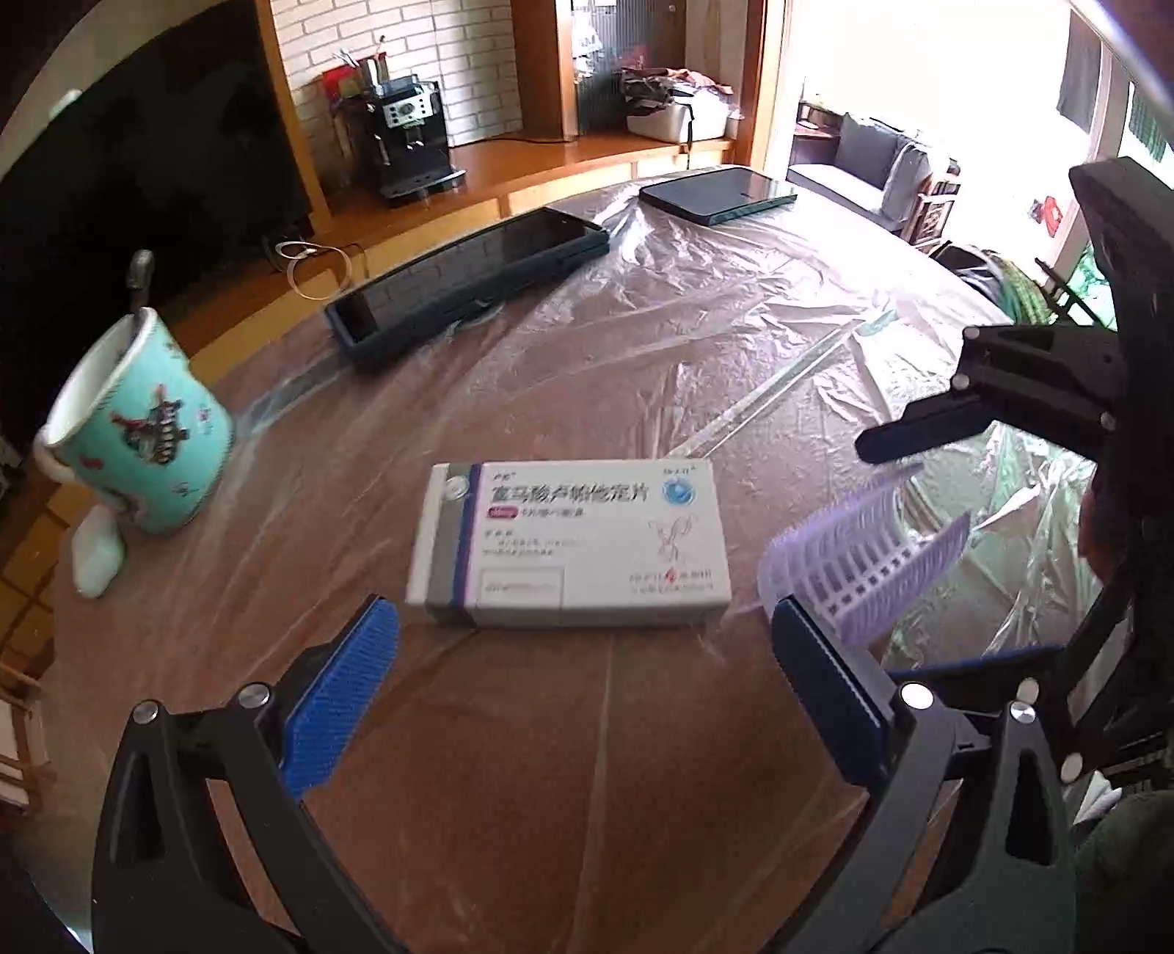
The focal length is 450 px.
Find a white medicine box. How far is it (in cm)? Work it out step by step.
Location: (569, 543)
Edges: (413, 547), (725, 540)
Span in pixels = √((725 - 413)² + (547 - 540)²) = 312 px
Physical span ≈ 9.3 cm
Depth = focal length · physical span / span in pixels = 450 · 9.3 / 312 = 13.4 cm
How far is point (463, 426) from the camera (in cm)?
17.5
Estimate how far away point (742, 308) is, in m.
0.213
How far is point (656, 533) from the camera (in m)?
0.130
